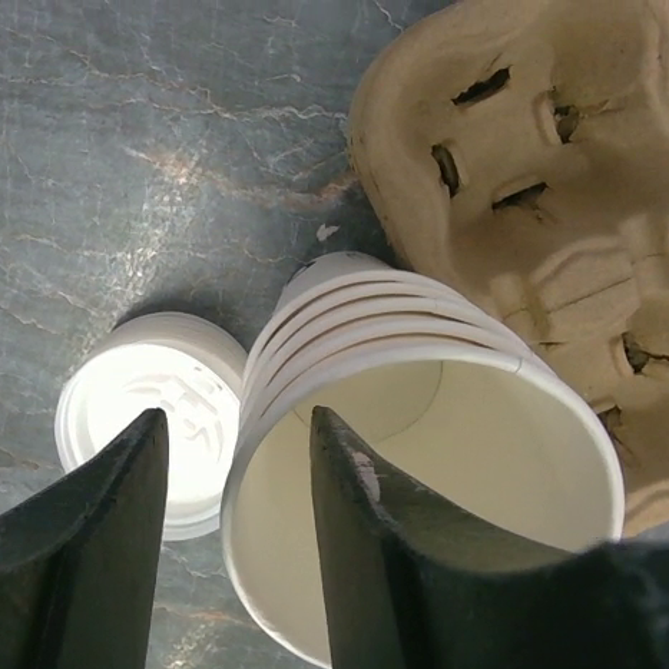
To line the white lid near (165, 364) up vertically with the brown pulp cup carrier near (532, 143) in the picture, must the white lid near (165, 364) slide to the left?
no

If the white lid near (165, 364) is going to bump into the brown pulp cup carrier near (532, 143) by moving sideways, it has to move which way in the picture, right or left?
right

